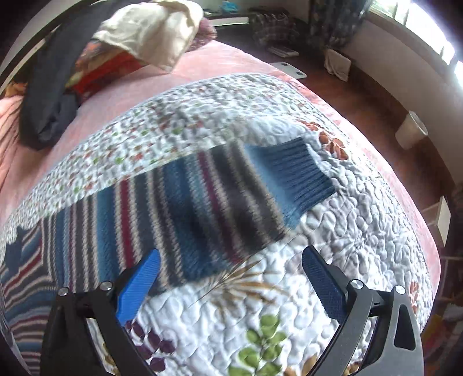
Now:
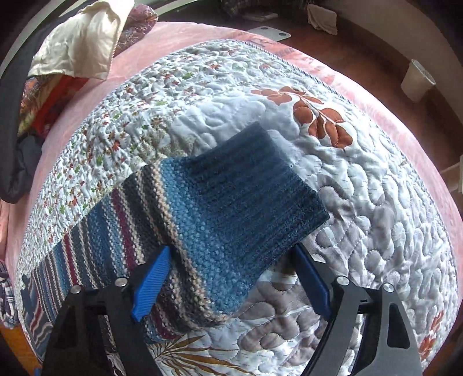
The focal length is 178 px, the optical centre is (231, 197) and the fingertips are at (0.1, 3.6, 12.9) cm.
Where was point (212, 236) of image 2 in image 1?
[278, 188]
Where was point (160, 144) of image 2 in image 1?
[240, 133]
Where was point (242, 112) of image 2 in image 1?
[292, 130]
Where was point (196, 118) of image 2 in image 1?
[267, 125]
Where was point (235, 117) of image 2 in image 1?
[289, 132]
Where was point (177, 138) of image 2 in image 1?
[253, 133]
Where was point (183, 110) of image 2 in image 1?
[257, 118]
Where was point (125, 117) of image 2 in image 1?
[209, 108]
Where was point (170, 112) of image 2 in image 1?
[247, 116]
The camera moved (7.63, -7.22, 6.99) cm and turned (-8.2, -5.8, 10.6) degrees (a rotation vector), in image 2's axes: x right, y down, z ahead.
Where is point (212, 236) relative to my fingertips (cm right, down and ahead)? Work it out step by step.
In image 1: (278, 188)
Lens distortion: small
Without the rotation = (278, 188) rotated by (8.2, 5.8, -10.6) degrees = (294, 151)
Parallax in y = 151 - 236 = -85 px
Pixels from centre = 151 - 197 = -46 px
Depth = (focal length * move down - pixels from centre * move ahead) / parallax = (178 * (-7.22) - (-46) * 6.99) / (-85) = (-1285.16 - (-321.54)) / (-85) = -963.62 / (-85) = 11.3 cm
Right of the camera = (x - centre x) * depth / focal length = (212 - 231) * 11.3 / 178 = -1.2 cm
Down from the camera = (y - centre y) * depth / focal length = (236 - 197) * 11.3 / 178 = 2.5 cm
From the fingertips = (right, down, depth) - fingertips = (-1.2, 2.5, 11.3) - (0.1, 3.6, 12.9) = (-1.3, -1.1, -1.6) cm
Between the fingers? maybe
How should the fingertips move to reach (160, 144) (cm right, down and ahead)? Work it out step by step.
In image 1: (240, 133)
Lens distortion: small
Without the rotation = (240, 133) rotated by (8.2, 5.8, -10.6) degrees = (244, 100)
Parallax in x = 244 - 160 = 84 px
Pixels from centre = 244 - 231 = 13 px
Depth = (focal length * move right - pixels from centre * move ahead) / parallax = (178 * 7.63 - 13 * 6.99) / 84 = (1358.14 - 90.87) / 84 = 1267.27 / 84 = 15.1 cm
Right of the camera: about -6.7 cm
Down from the camera: about -4.9 cm
From the fingertips = (right, down, depth) - fingertips = (-6.7, -4.9, 15.1) - (0.1, 3.6, 12.9) = (-6.8, -8.5, 2.2) cm
Between the fingers? no
